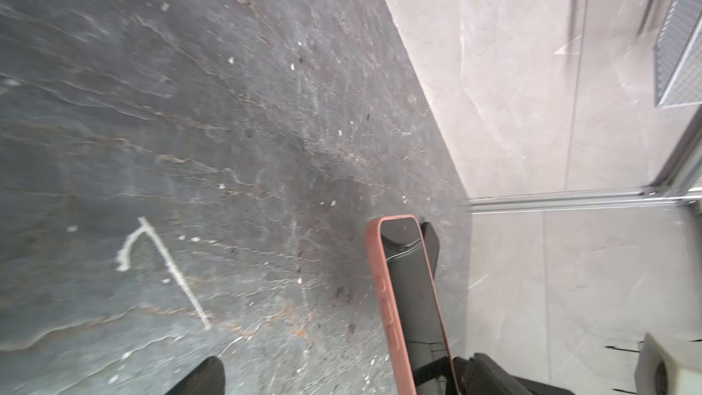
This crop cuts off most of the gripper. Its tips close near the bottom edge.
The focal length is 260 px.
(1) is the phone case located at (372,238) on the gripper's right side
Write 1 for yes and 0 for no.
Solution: 1
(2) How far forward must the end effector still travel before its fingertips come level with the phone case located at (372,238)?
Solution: 6.9 centimeters or so.
